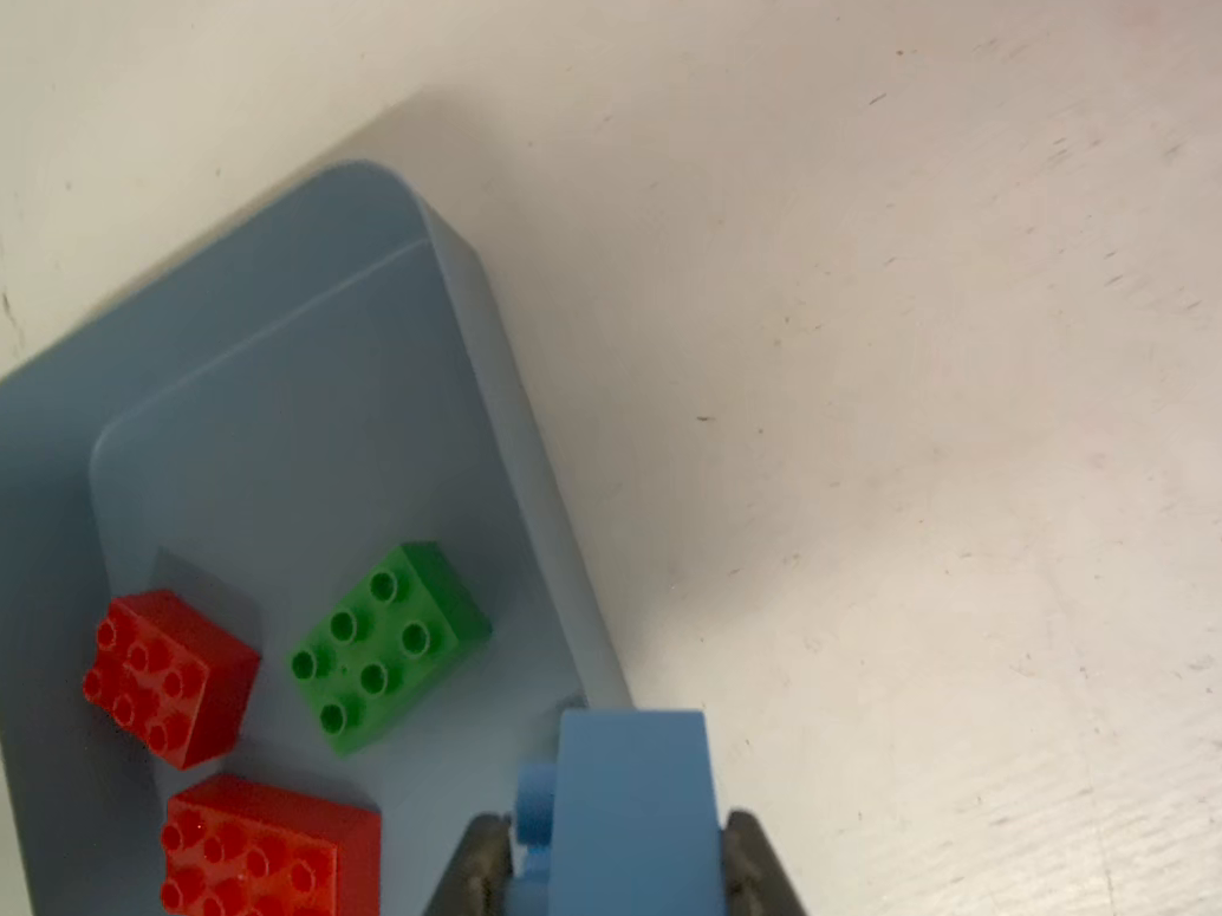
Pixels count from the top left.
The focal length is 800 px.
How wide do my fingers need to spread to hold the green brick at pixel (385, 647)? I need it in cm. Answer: ~3.4 centimeters
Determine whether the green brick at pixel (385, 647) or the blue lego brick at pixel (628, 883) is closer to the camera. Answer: The blue lego brick
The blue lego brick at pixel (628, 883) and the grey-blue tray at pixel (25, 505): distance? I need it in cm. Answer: ~27.7 centimeters
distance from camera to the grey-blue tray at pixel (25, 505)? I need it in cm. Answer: ~26.8 centimeters
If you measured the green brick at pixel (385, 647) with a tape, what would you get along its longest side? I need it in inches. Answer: ~2.1 inches
